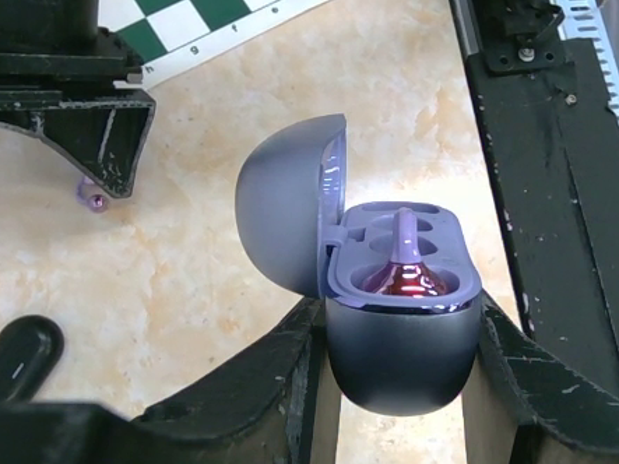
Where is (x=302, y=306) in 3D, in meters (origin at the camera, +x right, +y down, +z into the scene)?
(-0.001, 0.016, 0.132)

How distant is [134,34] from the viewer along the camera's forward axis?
1.618ft

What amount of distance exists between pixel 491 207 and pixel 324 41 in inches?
7.51

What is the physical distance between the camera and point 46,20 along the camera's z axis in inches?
13.12

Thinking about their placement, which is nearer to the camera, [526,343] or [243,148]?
[526,343]

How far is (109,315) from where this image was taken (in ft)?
1.43

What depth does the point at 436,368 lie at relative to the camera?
0.10 m

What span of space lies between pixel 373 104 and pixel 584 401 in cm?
41.8

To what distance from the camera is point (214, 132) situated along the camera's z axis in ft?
1.55

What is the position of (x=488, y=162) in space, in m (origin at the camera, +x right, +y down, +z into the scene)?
(0.144, -0.055, 0.468)

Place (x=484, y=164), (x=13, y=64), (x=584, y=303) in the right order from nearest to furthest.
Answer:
(x=13, y=64) < (x=584, y=303) < (x=484, y=164)

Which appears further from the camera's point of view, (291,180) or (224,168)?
(224,168)

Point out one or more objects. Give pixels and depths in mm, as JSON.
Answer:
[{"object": "case", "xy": [400, 364], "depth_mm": 95}]

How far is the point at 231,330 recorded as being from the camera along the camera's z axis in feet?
1.41

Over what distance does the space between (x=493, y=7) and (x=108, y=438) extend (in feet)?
1.71

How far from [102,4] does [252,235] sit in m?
0.43

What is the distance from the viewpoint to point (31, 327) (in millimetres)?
413

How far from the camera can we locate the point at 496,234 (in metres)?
0.45
